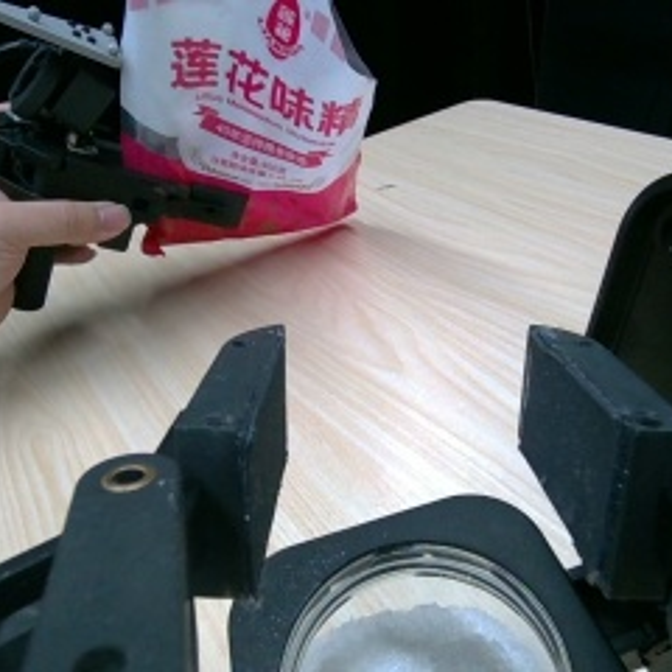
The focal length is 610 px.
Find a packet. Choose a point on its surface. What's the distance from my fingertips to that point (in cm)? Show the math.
Where the fingertips would meet: at (402, 371), depth ≈ 11.2 cm
Packet: at (245, 77), depth ≈ 31.0 cm
Forward = object depth − fingertip depth = 31.0 − 11.2 = 19.8 cm
Right of the fingertips ≈ -6.5 cm
Down from the fingertips ≈ -13.8 cm
Distance = √(forward² + right² + down²) = √(19.8² + (-6.5)² + (-13.8)²) = 25.0 cm
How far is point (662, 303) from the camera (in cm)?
11.2
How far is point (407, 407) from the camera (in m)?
0.294
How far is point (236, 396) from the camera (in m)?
0.079
